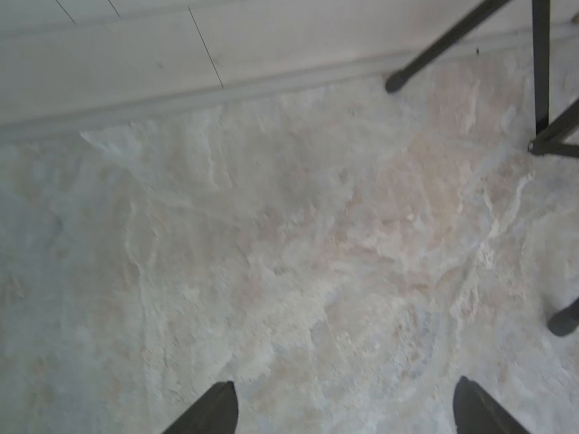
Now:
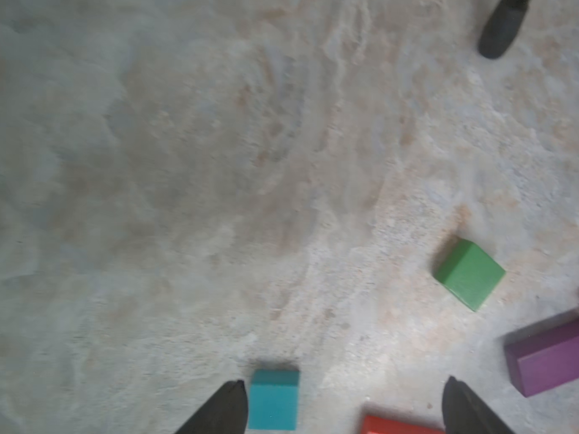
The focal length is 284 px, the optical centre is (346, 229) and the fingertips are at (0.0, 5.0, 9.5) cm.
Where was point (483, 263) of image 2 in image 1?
out of view
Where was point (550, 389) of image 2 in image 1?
out of view
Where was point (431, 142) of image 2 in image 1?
[520, 383]
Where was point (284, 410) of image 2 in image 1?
out of view
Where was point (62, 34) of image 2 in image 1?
[299, 279]
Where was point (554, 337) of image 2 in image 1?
out of view
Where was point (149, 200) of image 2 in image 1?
[324, 391]
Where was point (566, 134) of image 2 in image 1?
out of view
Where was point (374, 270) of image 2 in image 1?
out of view
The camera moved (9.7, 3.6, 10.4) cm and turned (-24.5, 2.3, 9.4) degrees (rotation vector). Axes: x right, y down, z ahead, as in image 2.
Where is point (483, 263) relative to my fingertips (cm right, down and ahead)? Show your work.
Same point in image 1: out of view, so can't triangulate
Depth ≈ 16.9 cm
Right of the camera = (x - centre x) · depth / focal length = (483 - 346) · 16.9 / 284 = 8.2 cm
Down from the camera = (y - centre y) · depth / focal length = (263 - 229) · 16.9 / 284 = 2.0 cm
Offset = (right, down, depth) - fingertips = (8.2, 2.0, 16.9) - (0.0, 5.0, 9.5) = (8.2, -3.0, 7.4) cm
Between the fingers? no
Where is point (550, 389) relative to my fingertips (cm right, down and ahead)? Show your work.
Same point in image 1: out of view, so can't triangulate
Depth ≈ 19.9 cm
Right of the camera ≈ 14.3 cm
Down from the camera ≈ 10.5 cm
Offset = (right, down, depth) - fingertips = (14.3, 10.5, 19.9) - (0.0, 5.0, 9.5) = (14.3, 5.5, 10.4) cm
Between the fingers? no
